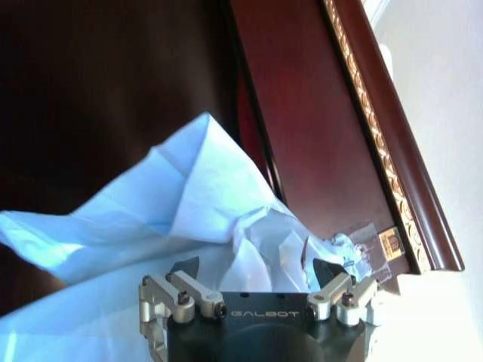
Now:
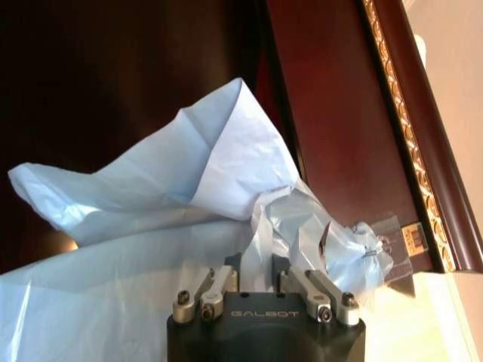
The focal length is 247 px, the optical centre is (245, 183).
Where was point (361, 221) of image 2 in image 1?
[339, 232]
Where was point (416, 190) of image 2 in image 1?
[390, 196]
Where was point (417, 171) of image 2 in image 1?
[390, 178]
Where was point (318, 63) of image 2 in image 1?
[291, 82]
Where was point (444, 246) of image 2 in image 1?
[418, 248]
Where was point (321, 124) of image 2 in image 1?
[296, 141]
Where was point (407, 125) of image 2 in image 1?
[378, 134]
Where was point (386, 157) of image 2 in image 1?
[360, 166]
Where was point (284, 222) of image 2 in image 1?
[264, 241]
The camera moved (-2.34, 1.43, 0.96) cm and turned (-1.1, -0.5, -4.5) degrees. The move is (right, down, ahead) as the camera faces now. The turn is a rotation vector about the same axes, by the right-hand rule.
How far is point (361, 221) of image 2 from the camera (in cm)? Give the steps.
Match in image 1: (339, 232)
Lens distortion: small, but non-square pixels can throw off triangulation
Estimated depth ~ 29.2 cm
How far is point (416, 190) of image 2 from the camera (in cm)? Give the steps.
Match in image 1: (390, 196)
Lens distortion: small
Without the rotation = (390, 196) rotated by (1.1, 0.5, 4.5) degrees = (391, 203)
Shift in x = 391 - 416 = -25 px
Pixels from centre = 391 - 245 = 146 px
Depth = (focal length * move right - pixels from centre * move ahead) / shift = (247 * (-2.34) - 146 * 0.96) / (-25) = (-577.98 - 140.16) / (-25) = -718.14 / (-25) = 28.7 cm
